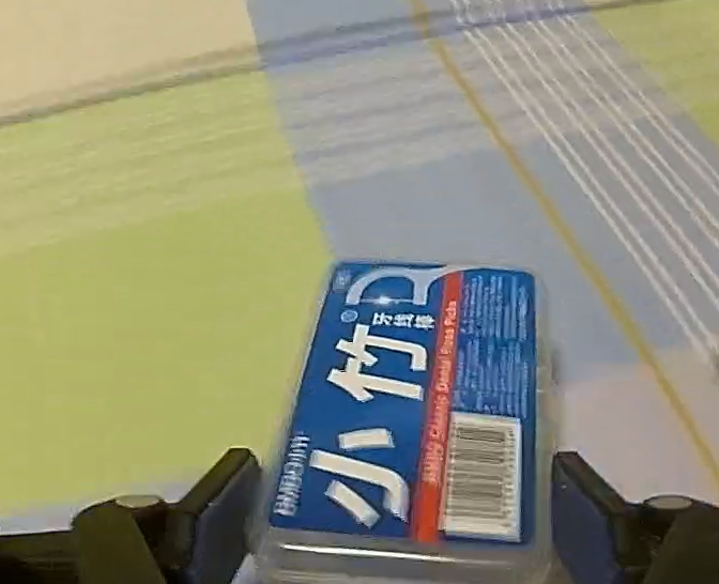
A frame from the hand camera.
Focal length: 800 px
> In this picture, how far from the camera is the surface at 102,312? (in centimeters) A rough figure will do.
Estimated at 23 cm.
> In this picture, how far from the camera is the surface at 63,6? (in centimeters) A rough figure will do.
Estimated at 34 cm.
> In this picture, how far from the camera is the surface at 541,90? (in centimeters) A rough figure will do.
Estimated at 29 cm.
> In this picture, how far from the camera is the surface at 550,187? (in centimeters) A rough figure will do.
Estimated at 26 cm.
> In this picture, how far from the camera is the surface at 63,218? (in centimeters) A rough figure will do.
Estimated at 25 cm.
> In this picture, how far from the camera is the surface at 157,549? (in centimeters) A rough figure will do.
Estimated at 10 cm.
